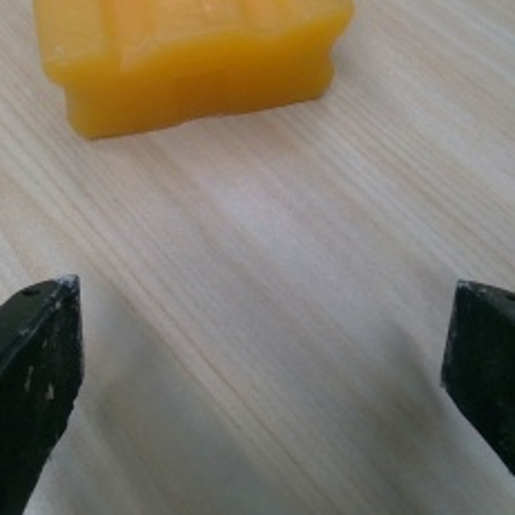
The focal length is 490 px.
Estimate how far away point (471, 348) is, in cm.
8.3
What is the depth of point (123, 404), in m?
0.110
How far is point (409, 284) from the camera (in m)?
0.118
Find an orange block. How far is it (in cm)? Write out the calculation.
Location: (159, 63)
Opposite edges: (45, 69), (333, 69)
Size in the image = 333 - 45 = 288 px
Actual size ≈ 6.9 cm
Depth = focal length × actual size / size in the image = 490 × 6.9 / 288 = 11.7 cm
